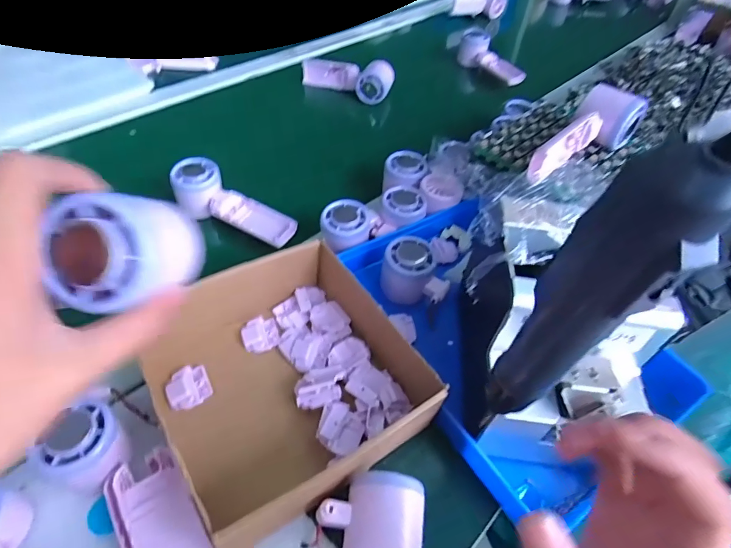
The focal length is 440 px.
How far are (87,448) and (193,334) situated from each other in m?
0.129

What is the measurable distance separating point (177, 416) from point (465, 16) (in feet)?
3.811

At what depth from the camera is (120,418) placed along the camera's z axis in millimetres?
362

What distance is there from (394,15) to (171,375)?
1017 millimetres

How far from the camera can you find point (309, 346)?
431mm

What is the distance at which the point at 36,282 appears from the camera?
172 mm

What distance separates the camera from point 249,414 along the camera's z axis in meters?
0.392

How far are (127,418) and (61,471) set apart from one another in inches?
2.58

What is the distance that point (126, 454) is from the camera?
34.6 cm

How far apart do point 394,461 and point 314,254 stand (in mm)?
212

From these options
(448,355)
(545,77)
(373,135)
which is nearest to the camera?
(448,355)

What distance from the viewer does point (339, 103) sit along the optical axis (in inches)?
33.06

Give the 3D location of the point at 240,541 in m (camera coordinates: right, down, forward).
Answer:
(-0.083, 0.179, 0.294)

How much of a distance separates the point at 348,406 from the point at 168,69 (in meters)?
0.756

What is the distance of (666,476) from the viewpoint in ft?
0.544

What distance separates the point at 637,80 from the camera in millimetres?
814

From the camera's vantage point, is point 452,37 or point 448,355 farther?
point 452,37

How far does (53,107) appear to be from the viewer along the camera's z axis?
711mm

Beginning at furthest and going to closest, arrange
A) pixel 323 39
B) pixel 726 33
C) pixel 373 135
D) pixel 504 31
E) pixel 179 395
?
pixel 504 31 → pixel 726 33 → pixel 323 39 → pixel 373 135 → pixel 179 395

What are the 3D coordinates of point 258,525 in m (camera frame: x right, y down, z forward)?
(-0.073, 0.172, 0.301)

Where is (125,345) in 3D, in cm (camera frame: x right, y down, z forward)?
(-11.0, 3.3, 20.3)

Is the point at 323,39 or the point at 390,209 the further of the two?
the point at 323,39
